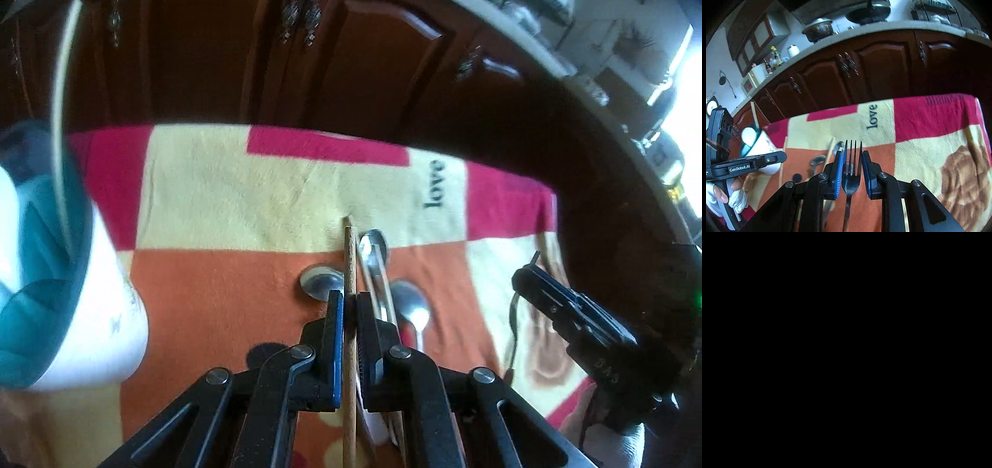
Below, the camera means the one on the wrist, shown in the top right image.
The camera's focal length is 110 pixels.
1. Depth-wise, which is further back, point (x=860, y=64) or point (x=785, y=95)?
Point (x=785, y=95)
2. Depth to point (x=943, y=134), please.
169 mm
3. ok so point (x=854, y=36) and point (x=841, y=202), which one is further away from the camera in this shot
Point (x=854, y=36)
